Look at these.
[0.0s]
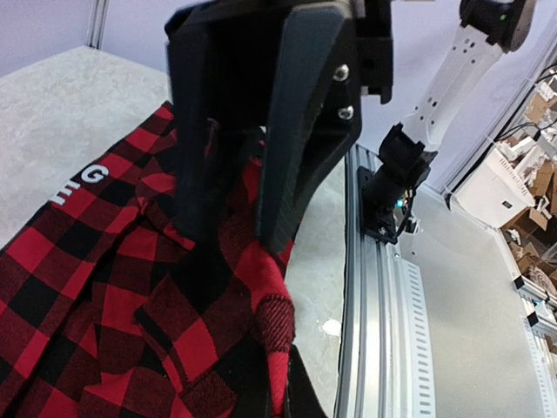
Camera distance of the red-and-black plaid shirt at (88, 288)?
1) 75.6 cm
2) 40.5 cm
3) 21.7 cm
3)
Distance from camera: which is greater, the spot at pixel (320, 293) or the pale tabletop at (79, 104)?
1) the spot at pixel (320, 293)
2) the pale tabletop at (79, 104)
2)
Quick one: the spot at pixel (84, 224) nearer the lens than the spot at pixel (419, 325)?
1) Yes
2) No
1)
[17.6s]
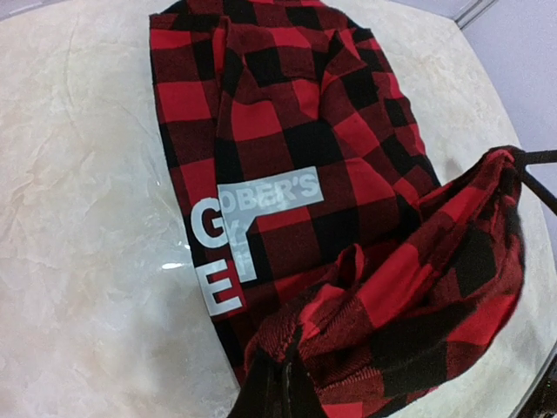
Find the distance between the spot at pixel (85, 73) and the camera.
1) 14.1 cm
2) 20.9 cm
2)
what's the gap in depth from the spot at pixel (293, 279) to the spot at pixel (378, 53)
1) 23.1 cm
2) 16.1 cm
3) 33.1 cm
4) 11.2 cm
4)
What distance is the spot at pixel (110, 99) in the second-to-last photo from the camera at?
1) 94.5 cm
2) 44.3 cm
2)
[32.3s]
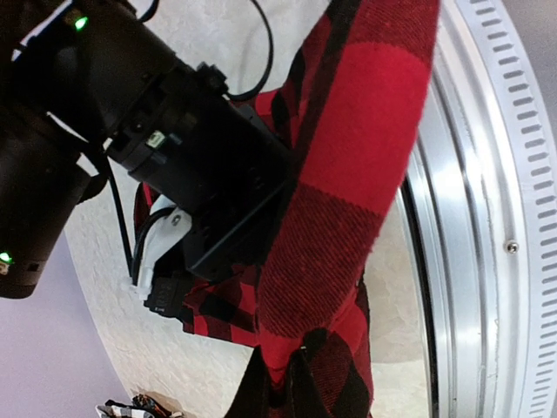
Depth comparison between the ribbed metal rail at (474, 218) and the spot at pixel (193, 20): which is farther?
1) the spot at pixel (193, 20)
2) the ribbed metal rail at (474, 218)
1)
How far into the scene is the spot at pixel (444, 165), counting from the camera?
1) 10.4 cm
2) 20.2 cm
2)
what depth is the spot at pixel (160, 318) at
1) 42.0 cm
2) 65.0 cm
1)
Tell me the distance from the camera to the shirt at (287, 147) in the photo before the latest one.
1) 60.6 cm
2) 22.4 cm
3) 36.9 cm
2)
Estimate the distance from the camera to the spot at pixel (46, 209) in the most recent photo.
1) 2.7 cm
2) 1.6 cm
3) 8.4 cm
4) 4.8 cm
3)
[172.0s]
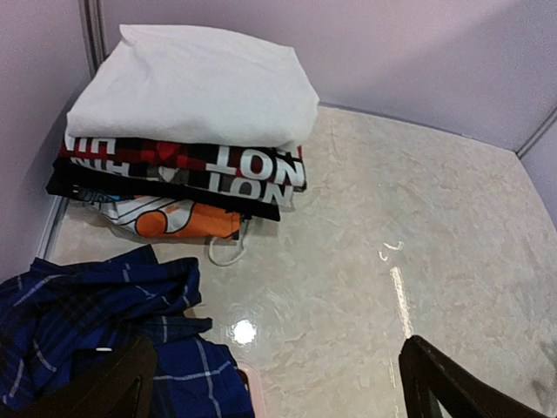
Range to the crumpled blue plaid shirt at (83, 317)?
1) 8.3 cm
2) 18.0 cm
2)
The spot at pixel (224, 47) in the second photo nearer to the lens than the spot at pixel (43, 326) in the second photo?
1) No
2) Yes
1)
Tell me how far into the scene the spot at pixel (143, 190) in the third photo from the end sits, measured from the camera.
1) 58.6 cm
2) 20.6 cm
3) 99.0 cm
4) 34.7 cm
2)
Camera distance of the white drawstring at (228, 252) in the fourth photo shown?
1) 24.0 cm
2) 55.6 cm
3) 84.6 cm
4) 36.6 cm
4)
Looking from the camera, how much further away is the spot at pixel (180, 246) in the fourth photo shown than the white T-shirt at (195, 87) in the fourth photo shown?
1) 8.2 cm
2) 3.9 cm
1)
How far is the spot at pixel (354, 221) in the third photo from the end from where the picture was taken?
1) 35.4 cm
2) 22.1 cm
2)
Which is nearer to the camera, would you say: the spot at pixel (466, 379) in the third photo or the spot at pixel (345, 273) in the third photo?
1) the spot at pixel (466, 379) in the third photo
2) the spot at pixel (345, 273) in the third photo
2)
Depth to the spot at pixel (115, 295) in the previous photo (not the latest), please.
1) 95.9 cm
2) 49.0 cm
2)
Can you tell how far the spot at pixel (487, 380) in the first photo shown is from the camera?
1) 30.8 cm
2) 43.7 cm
1)
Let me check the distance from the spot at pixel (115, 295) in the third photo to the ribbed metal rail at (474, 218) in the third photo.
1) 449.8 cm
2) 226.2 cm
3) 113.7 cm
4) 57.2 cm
4)
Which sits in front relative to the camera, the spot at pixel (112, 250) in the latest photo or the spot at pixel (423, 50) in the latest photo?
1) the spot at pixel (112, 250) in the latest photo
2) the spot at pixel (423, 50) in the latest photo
1)
